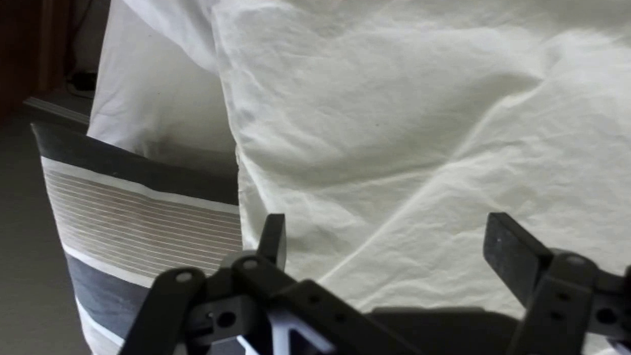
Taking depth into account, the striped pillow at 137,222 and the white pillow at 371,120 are 25.8 centimeters apart.
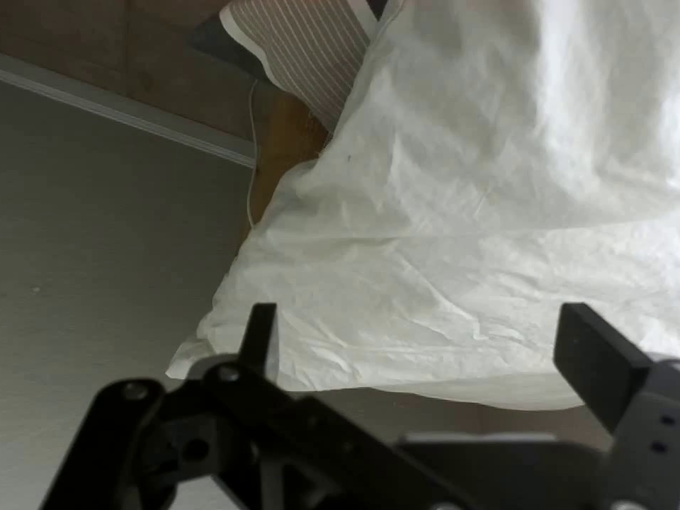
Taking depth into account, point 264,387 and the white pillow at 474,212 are 17.4 centimeters apart.
